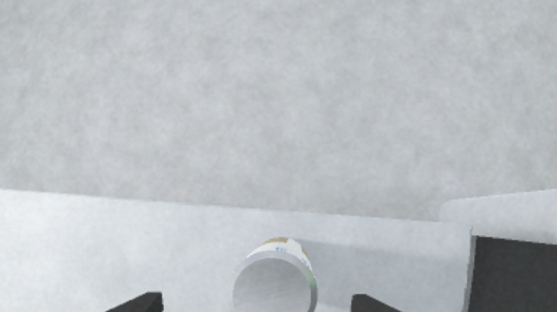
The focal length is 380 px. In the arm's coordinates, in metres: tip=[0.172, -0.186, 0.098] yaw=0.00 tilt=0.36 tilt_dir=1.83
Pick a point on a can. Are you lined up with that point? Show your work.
Can: pixel (273, 290)
Where the gripper would land: (270, 272)
Error right in the picture: about 0.002 m
Error up in the picture: about -0.010 m
Picture right, in the arm's axes = (cos(yaw), sin(yaw)) = (cos(0.00), sin(0.00)) = (1.000, 0.000)
Picture up, in the arm's axes = (-sin(yaw), cos(yaw)) = (0.000, 1.000)
Move = error right * picture right + error up * picture up = 0.002 * (1.000, 0.000) + (-0.010) * (0.000, 1.000) = (0.002, -0.010) m
New position = tip + move = (0.172, -0.186) + (0.002, -0.010) = (0.174, -0.196) m
Distance to move = sqrt(0.002^2 + (-0.010)^2) = 0.010 m
Lined up (within 0.02 m)? 0.010 < 0.02, so yes
